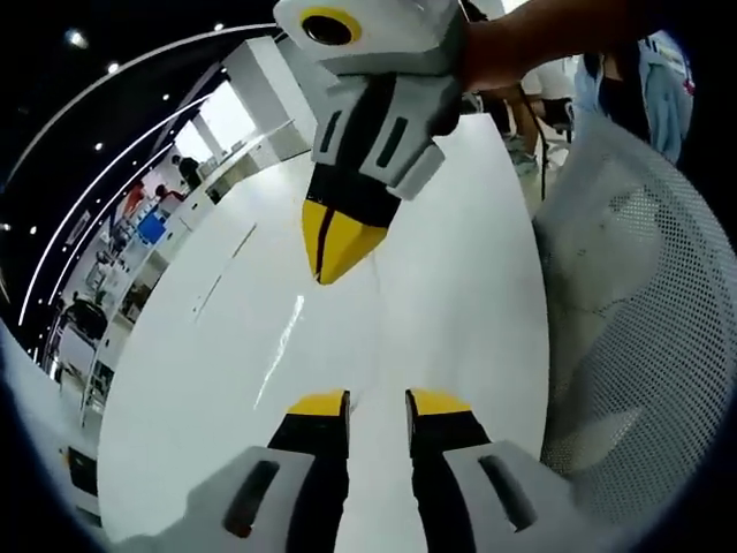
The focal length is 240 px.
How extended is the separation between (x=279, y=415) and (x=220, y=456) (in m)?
0.123

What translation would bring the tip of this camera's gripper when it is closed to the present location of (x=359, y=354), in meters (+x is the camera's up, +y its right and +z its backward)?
(-0.026, -0.014, -0.115)

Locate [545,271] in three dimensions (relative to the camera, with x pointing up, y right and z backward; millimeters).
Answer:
(9, 189, -225)

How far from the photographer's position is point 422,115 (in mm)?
95

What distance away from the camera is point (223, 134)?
4096mm

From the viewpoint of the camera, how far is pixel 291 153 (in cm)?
343.4

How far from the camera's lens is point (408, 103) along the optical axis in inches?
3.79

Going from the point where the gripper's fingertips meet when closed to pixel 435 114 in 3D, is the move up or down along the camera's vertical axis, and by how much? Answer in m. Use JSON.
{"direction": "up", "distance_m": 0.127}

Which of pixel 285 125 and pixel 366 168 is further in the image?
pixel 285 125

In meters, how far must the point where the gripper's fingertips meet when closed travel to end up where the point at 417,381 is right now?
0.095

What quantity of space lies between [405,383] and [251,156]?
3.297 meters

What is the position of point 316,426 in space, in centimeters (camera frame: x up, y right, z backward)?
(-5.4, -2.2, -7.6)

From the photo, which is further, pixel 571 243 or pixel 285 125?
pixel 285 125

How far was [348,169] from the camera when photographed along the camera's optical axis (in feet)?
0.408

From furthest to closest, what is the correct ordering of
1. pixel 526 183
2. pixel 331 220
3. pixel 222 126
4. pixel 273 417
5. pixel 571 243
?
pixel 222 126 > pixel 526 183 > pixel 273 417 > pixel 571 243 > pixel 331 220

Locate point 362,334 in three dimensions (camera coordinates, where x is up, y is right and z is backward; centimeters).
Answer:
(-5.9, -1.4, -25.4)

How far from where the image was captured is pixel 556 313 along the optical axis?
18.8cm

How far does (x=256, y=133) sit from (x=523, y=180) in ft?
16.648

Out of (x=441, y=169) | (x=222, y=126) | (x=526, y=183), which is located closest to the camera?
(x=441, y=169)

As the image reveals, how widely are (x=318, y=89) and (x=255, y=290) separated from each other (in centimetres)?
489.2

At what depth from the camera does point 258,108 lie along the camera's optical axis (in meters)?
3.208

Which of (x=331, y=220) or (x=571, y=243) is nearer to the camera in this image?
(x=331, y=220)

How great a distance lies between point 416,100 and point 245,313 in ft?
1.220

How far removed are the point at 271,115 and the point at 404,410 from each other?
4.669 m

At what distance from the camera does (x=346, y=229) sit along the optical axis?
5.08 inches

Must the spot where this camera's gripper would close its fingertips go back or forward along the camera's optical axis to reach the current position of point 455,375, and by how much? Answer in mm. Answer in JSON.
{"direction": "forward", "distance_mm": 68}

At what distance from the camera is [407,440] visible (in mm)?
170
